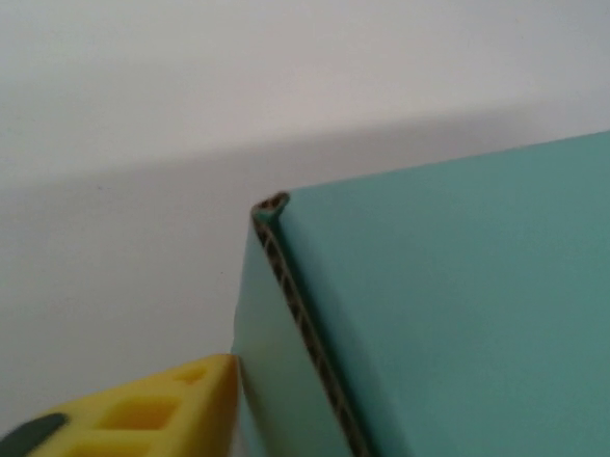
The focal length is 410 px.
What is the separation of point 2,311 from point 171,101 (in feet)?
0.33

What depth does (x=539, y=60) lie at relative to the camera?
295 millimetres

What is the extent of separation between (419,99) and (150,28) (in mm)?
144

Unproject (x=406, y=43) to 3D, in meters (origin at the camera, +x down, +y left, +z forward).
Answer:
(-0.116, -0.064, 0.251)

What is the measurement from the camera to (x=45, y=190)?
0.14 metres

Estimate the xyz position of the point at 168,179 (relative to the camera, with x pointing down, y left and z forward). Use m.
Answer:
(-0.019, 0.052, 0.156)

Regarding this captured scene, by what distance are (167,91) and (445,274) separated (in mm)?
153

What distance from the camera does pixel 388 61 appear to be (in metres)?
0.23

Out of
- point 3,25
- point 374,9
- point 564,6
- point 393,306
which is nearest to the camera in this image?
point 393,306

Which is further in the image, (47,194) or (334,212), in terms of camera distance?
(47,194)

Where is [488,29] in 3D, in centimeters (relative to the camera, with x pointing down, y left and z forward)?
(-14.7, -13.6, 29.4)

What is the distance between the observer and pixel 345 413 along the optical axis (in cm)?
5.8

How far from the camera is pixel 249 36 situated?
20.9 centimetres

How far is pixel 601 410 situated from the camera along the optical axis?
0.06 m

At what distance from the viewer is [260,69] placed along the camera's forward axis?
0.20 meters

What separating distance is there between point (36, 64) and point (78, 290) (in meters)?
0.10

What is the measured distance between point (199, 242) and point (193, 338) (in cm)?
3.4

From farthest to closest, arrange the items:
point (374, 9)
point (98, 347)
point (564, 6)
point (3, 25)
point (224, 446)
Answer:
point (564, 6) > point (374, 9) > point (3, 25) > point (98, 347) > point (224, 446)

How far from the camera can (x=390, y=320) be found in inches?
2.38

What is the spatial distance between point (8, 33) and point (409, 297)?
0.19 metres

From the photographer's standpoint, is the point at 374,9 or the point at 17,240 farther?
the point at 374,9

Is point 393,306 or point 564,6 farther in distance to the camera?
point 564,6

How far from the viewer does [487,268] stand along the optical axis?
67 millimetres
